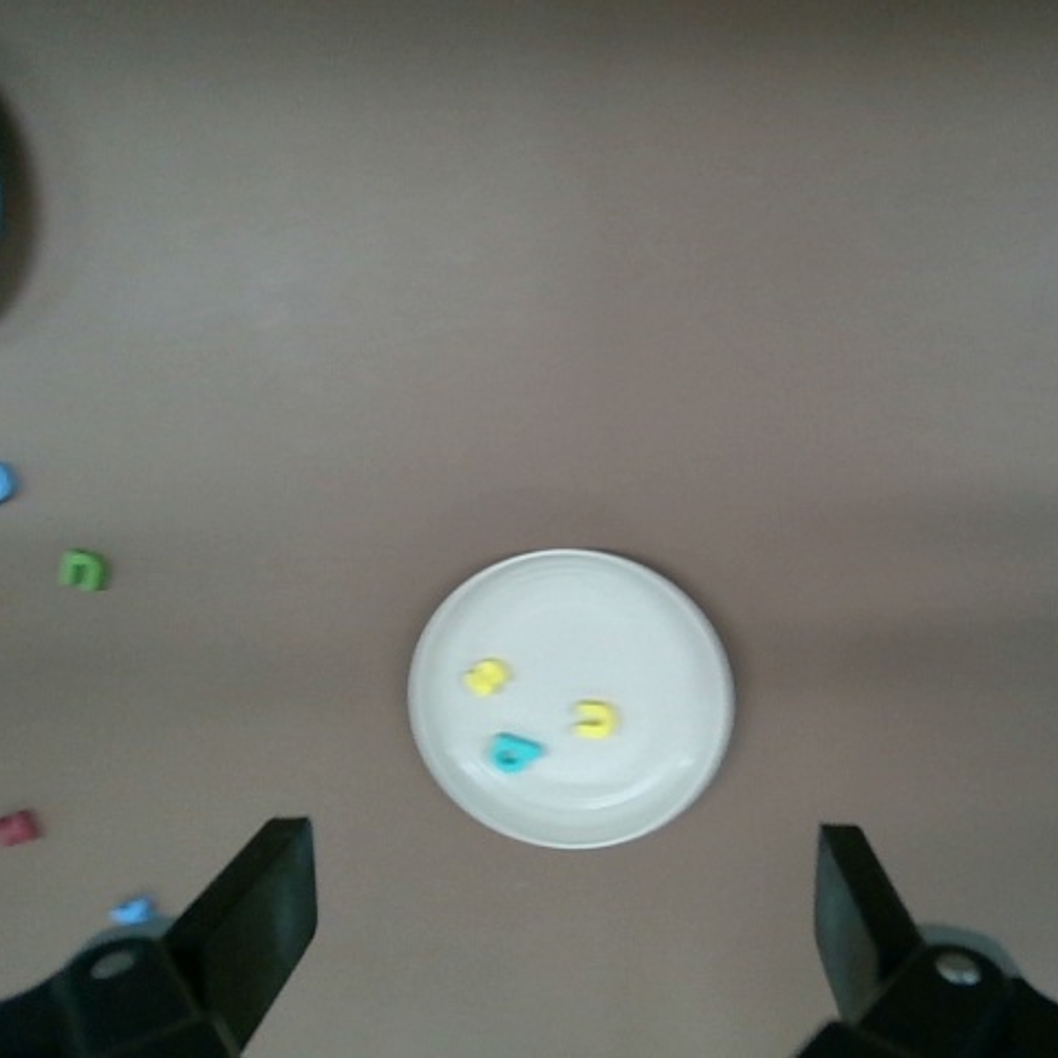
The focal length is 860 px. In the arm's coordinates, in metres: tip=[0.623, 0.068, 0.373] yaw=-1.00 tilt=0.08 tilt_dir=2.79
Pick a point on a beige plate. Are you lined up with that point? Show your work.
Beige plate: pixel (580, 618)
Where the gripper would land: (643, 530)
Error right in the image: about -0.041 m
Error up in the image: about -0.056 m
Image right, in the arm's axes = (cos(yaw), sin(yaw)) = (cos(-1.00), sin(-1.00)) = (0.540, -0.841)
Image up, in the arm's axes = (-sin(yaw), cos(yaw)) = (0.841, 0.540)
Move = error right * image right + error up * image up = -0.041 * (0.540, -0.841) + (-0.056) * (0.841, 0.540) = (-0.069, 0.004) m
Goal = tip + move = (0.623, 0.068) + (-0.069, 0.004) = (0.554, 0.072) m
Length of the move = sqrt((-0.069)^2 + 0.004^2) = 0.069 m
Lined up (within 0.02 m)? 0.069 >= 0.02, so no
